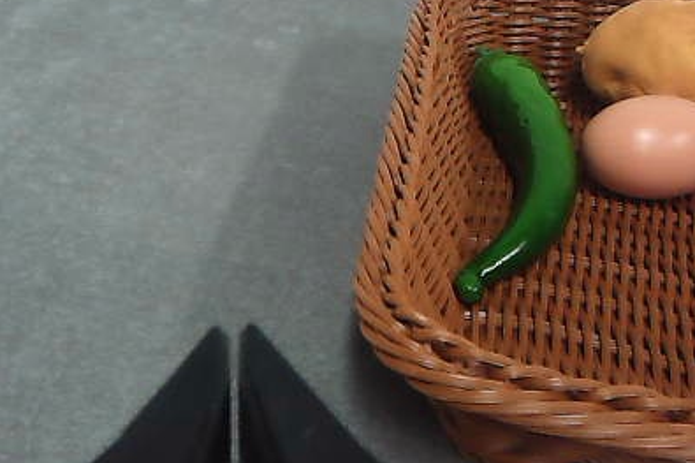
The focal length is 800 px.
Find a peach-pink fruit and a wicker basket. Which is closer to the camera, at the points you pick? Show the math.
Peach-pink fruit: pixel (657, 143), depth: about 32.4 cm
Wicker basket: pixel (433, 342), depth: about 20.3 cm
Comparison: 20.3 < 32.4
Closer: wicker basket
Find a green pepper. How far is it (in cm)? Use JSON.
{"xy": [528, 157], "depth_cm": 33.0}
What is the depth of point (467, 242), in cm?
31.6
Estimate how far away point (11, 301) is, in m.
0.292
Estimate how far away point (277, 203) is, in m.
0.350
